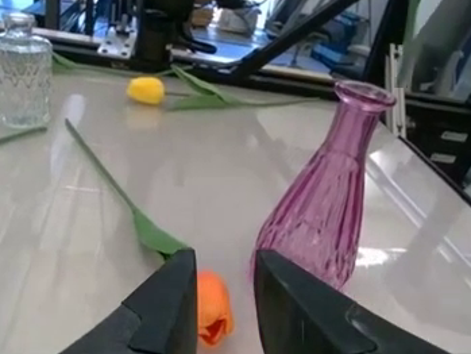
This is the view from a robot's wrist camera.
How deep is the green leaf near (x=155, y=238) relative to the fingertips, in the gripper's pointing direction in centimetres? 19.2
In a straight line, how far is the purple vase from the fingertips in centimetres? 17.5
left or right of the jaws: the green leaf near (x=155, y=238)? left
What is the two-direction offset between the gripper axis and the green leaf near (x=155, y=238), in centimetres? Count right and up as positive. [-3.2, -8.3]
